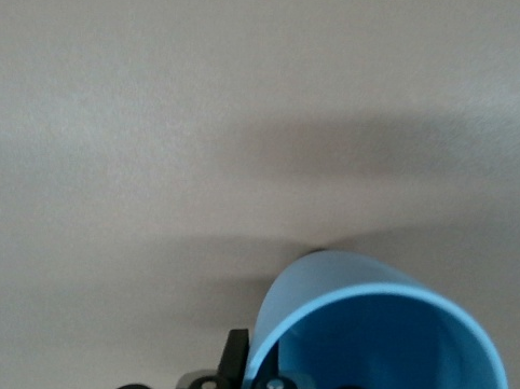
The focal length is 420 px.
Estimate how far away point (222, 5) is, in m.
0.191
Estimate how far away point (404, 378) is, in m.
0.179
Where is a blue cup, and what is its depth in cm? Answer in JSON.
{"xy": [351, 321], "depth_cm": 21.6}
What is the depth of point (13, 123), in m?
0.198
